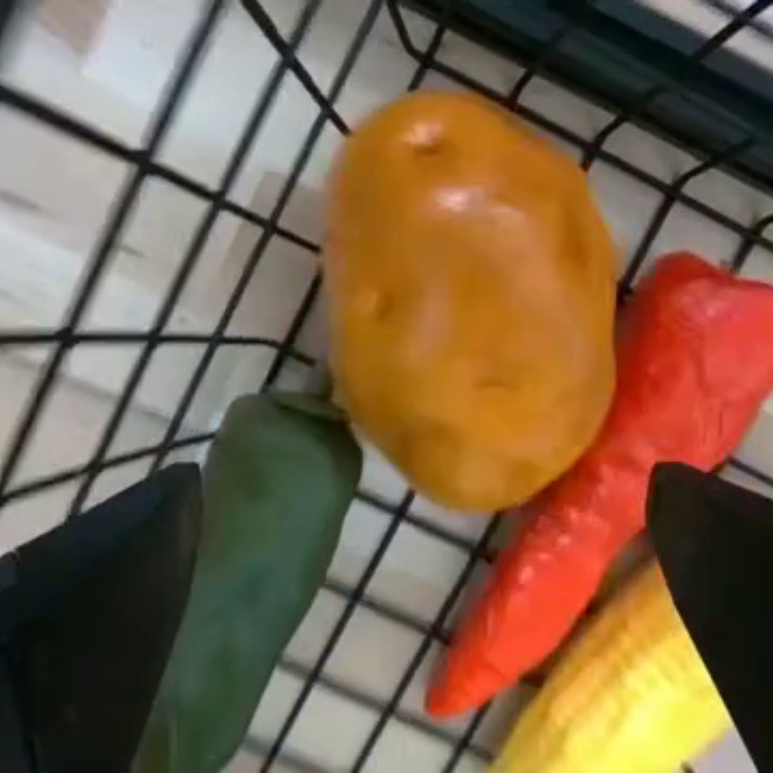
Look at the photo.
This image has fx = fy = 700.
Query: Give me the fingertip distance to the green pepper at x=282, y=469.
Result: My estimate: 2.6 in.
Query: the red pepper at x=711, y=329 less than 2 in from the end effector fingertips
Yes or no?
Result: no
